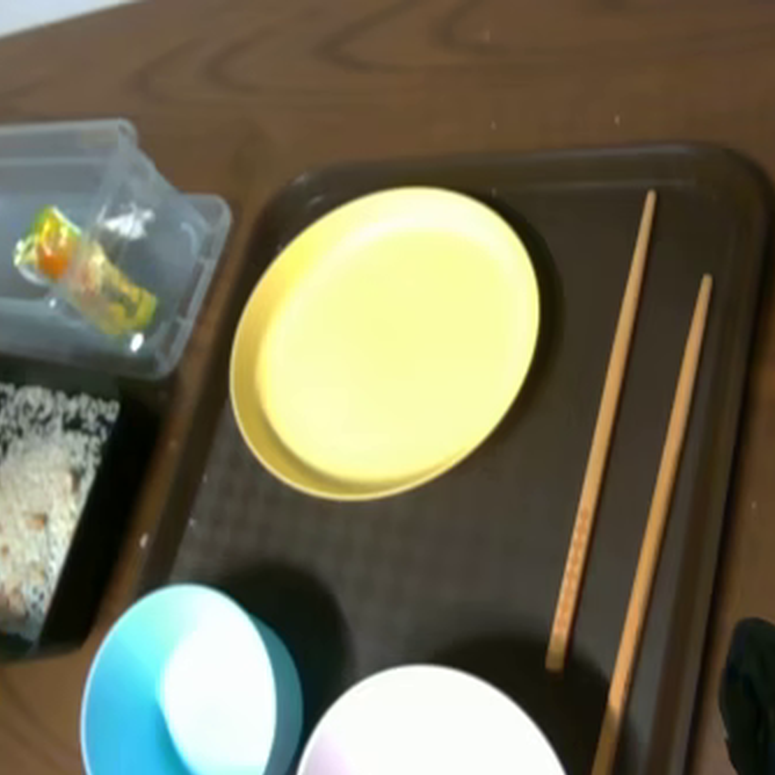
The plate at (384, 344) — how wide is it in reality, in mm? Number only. 185
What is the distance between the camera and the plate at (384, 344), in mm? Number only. 426
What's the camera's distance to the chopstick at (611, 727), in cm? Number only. 31
